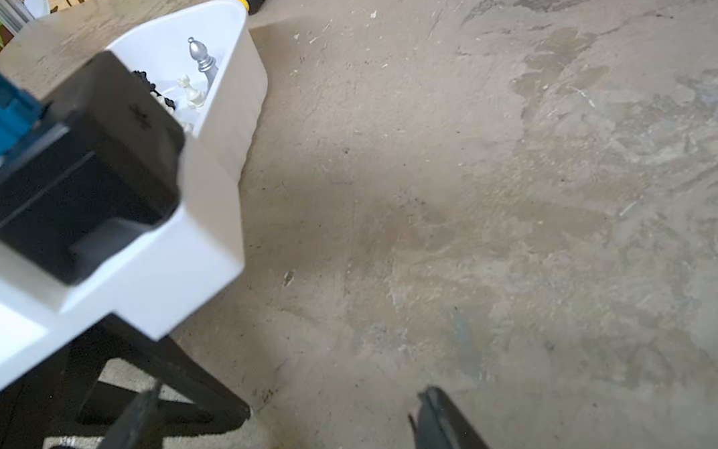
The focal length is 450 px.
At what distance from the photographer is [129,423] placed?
82 mm

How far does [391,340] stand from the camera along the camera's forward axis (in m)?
0.225

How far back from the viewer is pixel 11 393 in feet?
0.355

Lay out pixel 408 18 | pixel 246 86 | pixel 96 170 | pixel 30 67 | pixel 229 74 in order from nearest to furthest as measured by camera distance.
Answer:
pixel 96 170, pixel 229 74, pixel 246 86, pixel 408 18, pixel 30 67

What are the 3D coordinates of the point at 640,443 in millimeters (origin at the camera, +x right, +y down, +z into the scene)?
(94, 68, 184)

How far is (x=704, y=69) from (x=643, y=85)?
26 mm

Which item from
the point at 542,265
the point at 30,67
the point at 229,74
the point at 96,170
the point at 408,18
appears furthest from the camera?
the point at 30,67

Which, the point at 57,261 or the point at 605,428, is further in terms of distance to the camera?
the point at 605,428

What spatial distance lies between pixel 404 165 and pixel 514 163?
5.8 centimetres

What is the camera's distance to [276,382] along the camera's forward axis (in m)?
0.230

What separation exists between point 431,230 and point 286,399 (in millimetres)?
106

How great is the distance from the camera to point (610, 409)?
191 mm

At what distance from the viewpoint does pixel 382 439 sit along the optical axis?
206 mm

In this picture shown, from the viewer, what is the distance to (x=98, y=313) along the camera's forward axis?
0.084 metres

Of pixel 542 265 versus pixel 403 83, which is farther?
pixel 403 83

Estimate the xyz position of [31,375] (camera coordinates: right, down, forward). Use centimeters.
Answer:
(-8.7, 3.8, 11.4)

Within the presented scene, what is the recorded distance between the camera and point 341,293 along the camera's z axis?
24.4cm

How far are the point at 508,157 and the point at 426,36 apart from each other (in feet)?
0.403

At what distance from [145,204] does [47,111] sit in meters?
0.025

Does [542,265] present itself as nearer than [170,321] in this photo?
No

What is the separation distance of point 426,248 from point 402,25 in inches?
7.28

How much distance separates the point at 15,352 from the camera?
82 millimetres

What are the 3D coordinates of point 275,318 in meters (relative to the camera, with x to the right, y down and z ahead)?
(-0.046, 0.046, 0.248)
